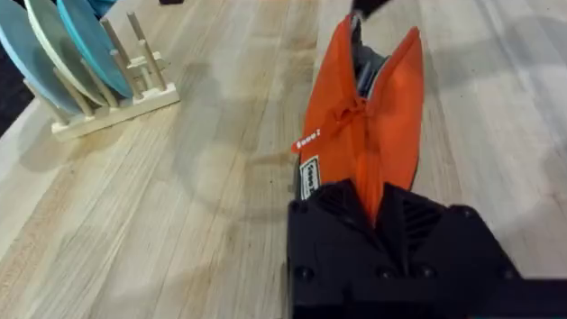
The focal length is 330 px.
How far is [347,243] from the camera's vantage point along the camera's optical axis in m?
0.123

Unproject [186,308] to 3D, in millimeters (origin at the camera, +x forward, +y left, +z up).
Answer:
(229, 68, -105)

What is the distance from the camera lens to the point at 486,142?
0.309 metres

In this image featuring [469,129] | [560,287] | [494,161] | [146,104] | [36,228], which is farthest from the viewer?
[146,104]

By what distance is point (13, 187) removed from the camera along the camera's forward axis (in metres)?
0.299

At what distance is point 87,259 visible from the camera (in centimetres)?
25.4

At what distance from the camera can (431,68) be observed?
0.378 m

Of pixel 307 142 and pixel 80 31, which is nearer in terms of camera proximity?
pixel 307 142

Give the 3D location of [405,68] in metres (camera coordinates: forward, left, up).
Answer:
(0.238, -0.088, 0.065)

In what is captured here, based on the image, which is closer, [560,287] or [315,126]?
[560,287]

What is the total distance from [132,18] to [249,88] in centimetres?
14.2

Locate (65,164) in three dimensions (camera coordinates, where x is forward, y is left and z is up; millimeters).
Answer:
(314, 210, -5)

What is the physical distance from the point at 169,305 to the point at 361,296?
0.599ft

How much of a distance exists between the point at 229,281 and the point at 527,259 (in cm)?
21.9

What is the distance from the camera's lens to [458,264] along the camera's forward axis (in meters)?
0.109

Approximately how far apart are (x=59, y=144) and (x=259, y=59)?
0.236m

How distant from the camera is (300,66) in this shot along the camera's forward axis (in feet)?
1.280

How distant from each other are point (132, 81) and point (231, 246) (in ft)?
0.647

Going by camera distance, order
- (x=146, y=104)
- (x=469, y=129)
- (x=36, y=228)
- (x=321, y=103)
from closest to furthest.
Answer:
1. (x=321, y=103)
2. (x=36, y=228)
3. (x=469, y=129)
4. (x=146, y=104)

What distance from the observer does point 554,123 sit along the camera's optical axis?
0.321 meters

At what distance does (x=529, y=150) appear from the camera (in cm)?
30.1

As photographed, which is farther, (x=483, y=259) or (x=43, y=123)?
(x=43, y=123)

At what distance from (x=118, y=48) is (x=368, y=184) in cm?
32.1
